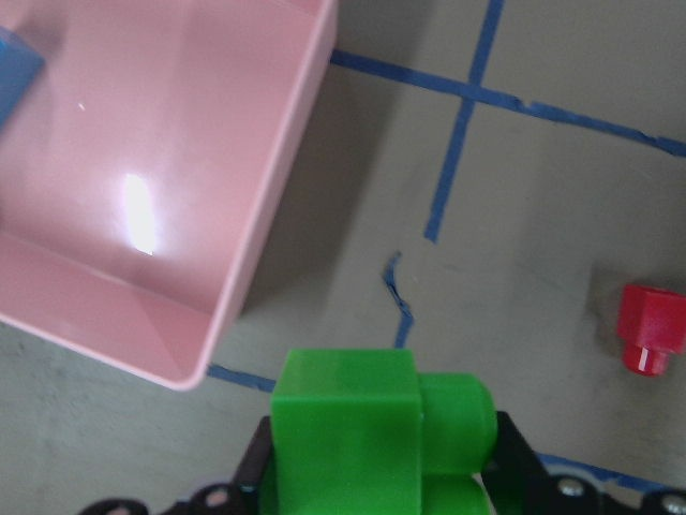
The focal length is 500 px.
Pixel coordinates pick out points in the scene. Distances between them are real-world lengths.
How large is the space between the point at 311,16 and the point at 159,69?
0.363 feet

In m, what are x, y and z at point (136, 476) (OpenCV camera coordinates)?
(-0.162, 0.170, 0.386)

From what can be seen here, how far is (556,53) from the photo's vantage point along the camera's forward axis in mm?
335

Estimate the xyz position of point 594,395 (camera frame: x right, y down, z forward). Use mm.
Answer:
(182, 100, 363)

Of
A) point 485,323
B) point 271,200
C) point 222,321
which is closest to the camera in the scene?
point 222,321

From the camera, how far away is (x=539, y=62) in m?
0.336

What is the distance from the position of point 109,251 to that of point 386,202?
0.203 meters

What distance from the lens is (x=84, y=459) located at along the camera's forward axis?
386 mm

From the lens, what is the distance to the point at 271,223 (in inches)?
14.02

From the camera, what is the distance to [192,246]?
359 millimetres

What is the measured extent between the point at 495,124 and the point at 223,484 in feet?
0.984

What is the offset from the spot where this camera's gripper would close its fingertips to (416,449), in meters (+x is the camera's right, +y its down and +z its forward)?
(0.006, -0.011, -0.039)

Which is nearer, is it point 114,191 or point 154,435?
point 114,191

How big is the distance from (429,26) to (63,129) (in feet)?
0.867

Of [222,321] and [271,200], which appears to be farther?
[271,200]

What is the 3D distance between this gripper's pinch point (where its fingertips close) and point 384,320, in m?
0.203

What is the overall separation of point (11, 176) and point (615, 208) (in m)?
0.429

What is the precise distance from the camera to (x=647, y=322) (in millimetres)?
325

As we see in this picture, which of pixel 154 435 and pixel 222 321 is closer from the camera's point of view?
pixel 222 321

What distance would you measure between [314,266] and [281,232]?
1.35 inches

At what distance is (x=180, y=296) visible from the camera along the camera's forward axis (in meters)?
0.364

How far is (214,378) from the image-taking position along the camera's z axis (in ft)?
1.225

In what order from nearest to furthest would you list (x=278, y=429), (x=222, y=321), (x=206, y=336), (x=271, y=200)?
(x=278, y=429)
(x=222, y=321)
(x=271, y=200)
(x=206, y=336)

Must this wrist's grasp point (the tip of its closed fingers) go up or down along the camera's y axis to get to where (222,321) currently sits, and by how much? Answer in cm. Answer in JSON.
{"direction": "up", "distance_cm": 2.3}

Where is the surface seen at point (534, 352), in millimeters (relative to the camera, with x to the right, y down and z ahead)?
(137, 69, 361)

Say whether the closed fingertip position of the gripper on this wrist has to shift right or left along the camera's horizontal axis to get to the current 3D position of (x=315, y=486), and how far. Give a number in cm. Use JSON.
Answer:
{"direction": "left", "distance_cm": 1.9}

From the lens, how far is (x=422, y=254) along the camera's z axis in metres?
0.355
